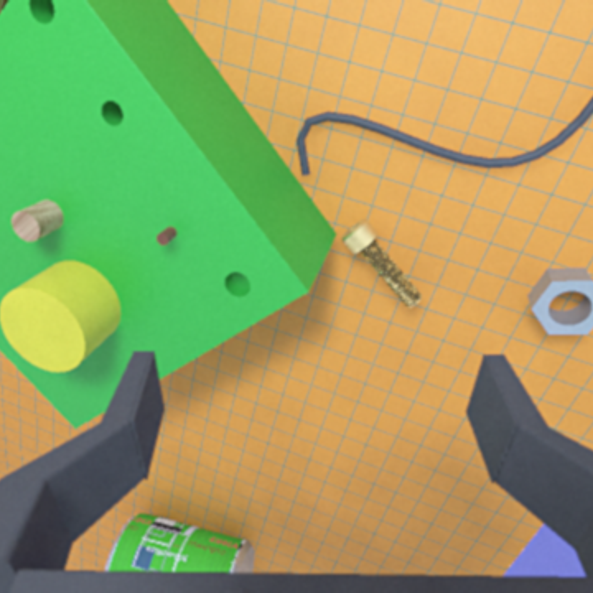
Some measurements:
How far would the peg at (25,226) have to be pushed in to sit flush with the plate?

1.8cm

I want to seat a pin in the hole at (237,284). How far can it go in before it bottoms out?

0.9cm

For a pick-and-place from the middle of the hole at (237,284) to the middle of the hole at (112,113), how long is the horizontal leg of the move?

9.5cm

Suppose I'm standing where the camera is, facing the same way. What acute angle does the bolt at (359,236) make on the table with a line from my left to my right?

48°

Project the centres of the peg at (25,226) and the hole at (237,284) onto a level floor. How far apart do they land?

10.2cm

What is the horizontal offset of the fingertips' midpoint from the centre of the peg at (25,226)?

15.7cm

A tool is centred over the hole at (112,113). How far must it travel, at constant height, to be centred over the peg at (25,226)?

6.7cm

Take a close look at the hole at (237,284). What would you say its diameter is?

1.3cm

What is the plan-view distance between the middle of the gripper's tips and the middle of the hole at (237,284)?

6.1cm

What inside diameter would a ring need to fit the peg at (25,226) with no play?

1.5cm

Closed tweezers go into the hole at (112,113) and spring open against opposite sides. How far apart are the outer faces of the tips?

1.1cm

